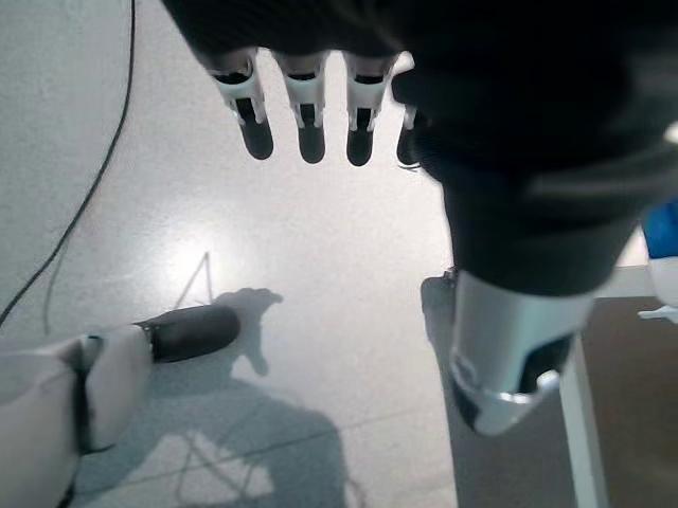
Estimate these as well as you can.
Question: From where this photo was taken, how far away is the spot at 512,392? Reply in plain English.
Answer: Relative to the camera, the spot at 512,392 sits at a depth of 0.086 m.

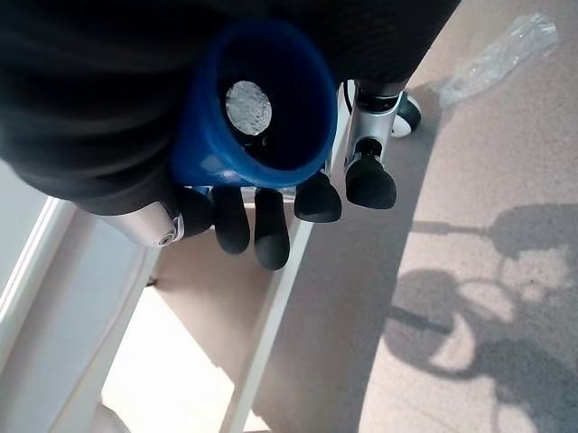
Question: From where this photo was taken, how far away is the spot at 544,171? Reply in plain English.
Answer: Relative to the camera, the spot at 544,171 sits at a depth of 0.453 m.

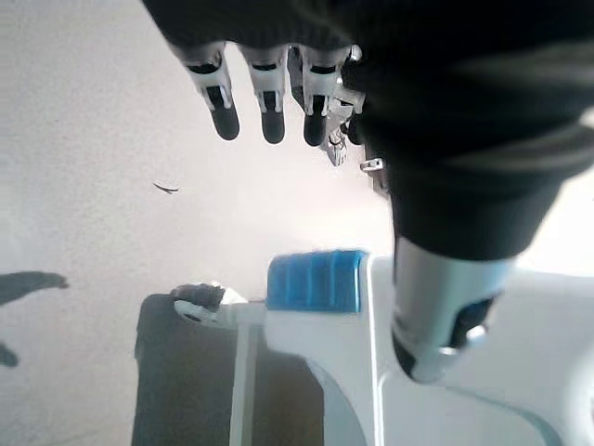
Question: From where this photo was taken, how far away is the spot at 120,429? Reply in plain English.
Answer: Relative to the camera, the spot at 120,429 sits at a depth of 0.520 m.

